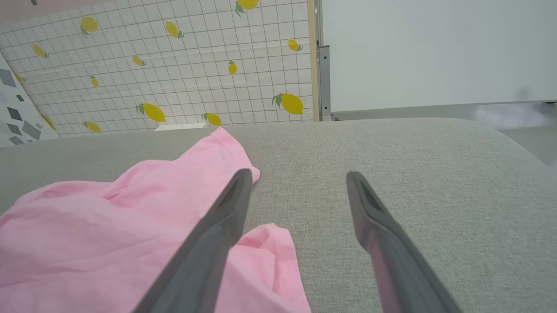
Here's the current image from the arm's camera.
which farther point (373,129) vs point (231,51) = Point (231,51).
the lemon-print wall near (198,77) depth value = 897 millimeters.
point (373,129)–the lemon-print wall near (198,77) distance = 726 millimeters.
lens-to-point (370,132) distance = 371 millimeters.
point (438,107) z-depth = 994 millimeters.
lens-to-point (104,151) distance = 426 millimeters.
